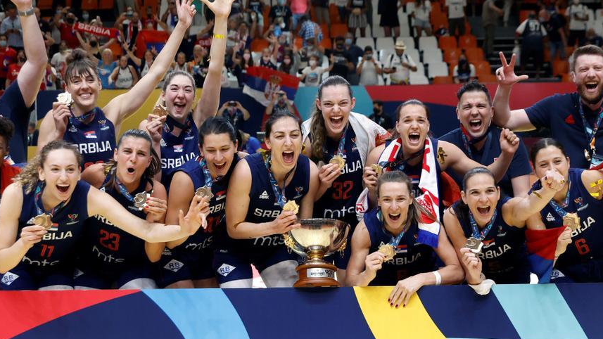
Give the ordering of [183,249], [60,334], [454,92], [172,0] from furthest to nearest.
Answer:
[172,0]
[454,92]
[183,249]
[60,334]

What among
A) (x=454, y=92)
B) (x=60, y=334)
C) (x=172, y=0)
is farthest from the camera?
(x=172, y=0)

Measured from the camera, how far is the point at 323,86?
551 cm

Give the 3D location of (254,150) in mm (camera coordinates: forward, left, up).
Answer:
(8002, 464, 183)

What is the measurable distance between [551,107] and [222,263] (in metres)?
2.69

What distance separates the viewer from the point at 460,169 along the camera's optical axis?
215 inches

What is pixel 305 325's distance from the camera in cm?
432

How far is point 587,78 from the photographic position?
223 inches

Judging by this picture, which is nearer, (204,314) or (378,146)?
(204,314)

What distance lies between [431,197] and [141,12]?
14.3 metres

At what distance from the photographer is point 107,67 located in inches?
523

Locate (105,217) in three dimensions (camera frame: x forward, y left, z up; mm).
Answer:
(4696, 1139, -280)

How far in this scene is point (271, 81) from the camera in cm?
1289

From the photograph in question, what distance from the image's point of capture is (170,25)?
15626mm

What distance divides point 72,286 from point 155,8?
1393 cm

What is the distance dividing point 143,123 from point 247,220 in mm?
1148

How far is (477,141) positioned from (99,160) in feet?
8.50

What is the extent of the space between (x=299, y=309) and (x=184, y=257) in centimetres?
108

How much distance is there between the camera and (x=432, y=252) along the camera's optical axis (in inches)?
193

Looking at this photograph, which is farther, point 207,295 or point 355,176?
point 355,176

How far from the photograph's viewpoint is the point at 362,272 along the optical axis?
4671 millimetres

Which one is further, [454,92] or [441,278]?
[454,92]

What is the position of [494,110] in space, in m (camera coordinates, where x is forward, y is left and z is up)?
(6.01, -1.43, 0.43)
